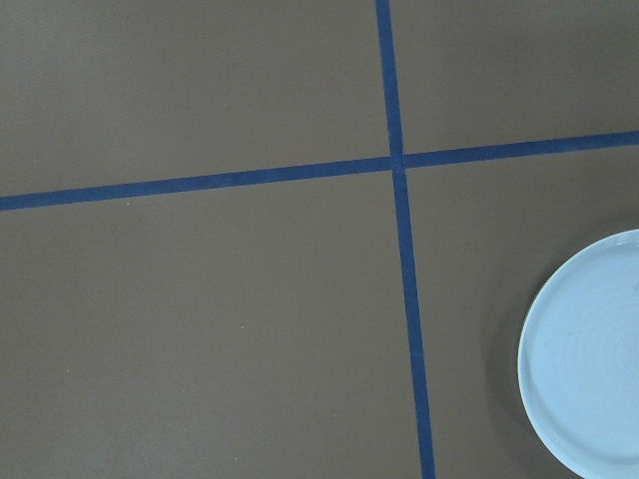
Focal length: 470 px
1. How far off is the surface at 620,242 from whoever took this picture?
That's 338 mm.
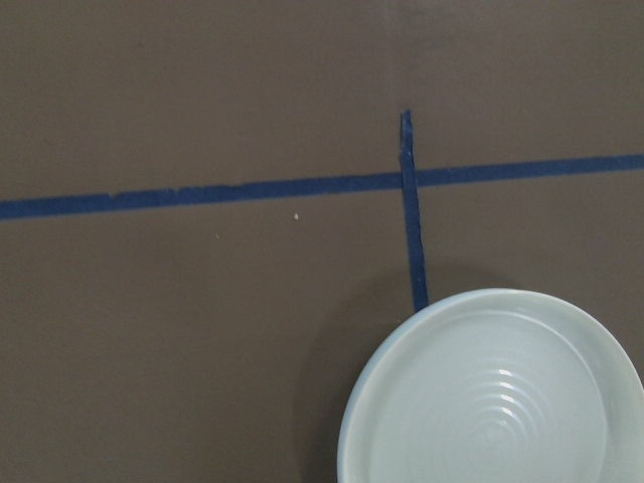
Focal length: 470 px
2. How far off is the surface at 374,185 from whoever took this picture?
That's 294 mm.
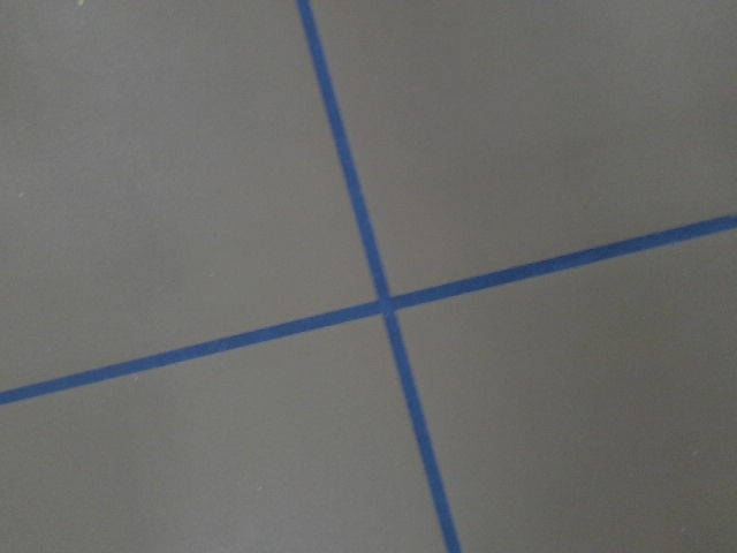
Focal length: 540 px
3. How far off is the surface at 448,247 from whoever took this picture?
That's 368 mm.
